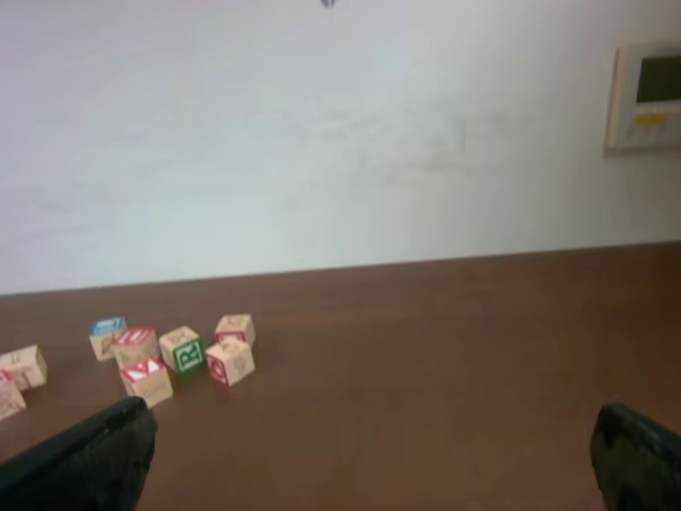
Q: Check whether the surface at 266,330 lies at a greater depth than the surface at 410,452. True or false?
A: true
Q: Which is nearest the camera out of the surface at 568,439 and the surface at 407,161?
A: the surface at 568,439
Q: Could you tell me how far apart the surface at 114,155 and the surface at 266,330 really are?
A: 30.2 centimetres
Q: Report the depth value at the surface at 361,56.
A: 54.3 centimetres
Q: What's the camera depth reading for the surface at 502,246?
A: 64.2 centimetres
Q: Could you estimate how far the surface at 114,155 is from the camera?
A: 59.8 centimetres
